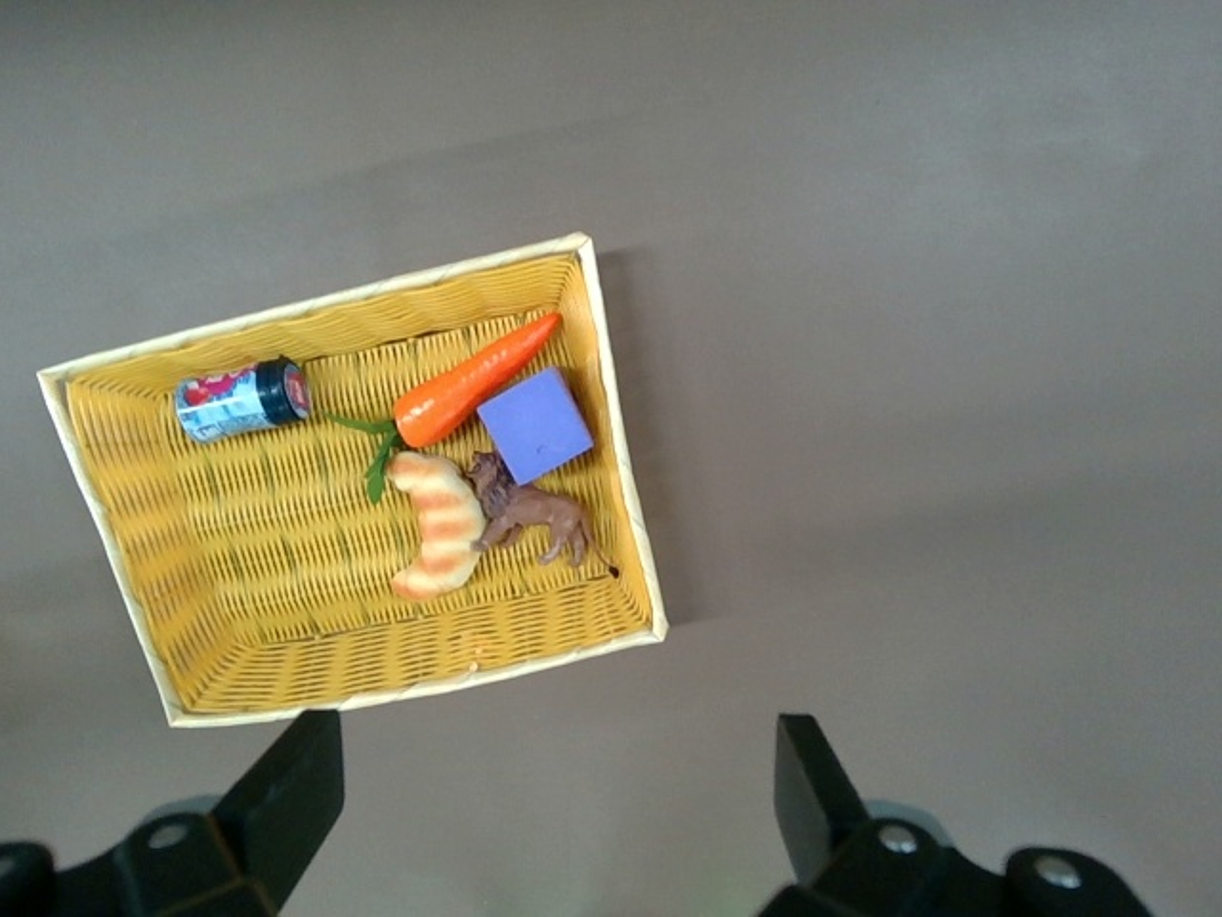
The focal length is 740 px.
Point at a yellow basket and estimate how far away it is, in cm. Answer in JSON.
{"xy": [256, 558], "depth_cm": 58.9}
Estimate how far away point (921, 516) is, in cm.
58.5
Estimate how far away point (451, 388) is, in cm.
53.1
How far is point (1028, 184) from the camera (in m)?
0.537
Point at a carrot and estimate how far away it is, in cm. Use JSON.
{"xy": [430, 411], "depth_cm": 53.0}
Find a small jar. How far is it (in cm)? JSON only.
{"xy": [260, 396], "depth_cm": 51.5}
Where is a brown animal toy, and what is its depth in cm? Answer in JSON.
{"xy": [510, 505], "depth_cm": 54.5}
